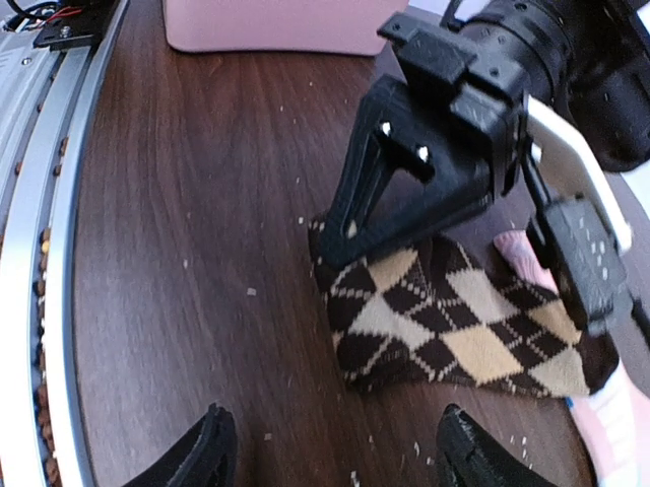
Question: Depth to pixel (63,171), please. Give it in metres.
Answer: 0.153 metres

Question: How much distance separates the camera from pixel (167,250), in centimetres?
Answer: 15.2 centimetres

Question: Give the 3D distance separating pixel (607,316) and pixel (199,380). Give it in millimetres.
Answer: 157 millimetres

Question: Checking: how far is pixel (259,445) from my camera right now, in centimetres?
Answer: 11.8 centimetres

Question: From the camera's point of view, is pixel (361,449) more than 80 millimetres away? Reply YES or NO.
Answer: YES

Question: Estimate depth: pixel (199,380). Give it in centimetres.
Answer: 12.6 centimetres

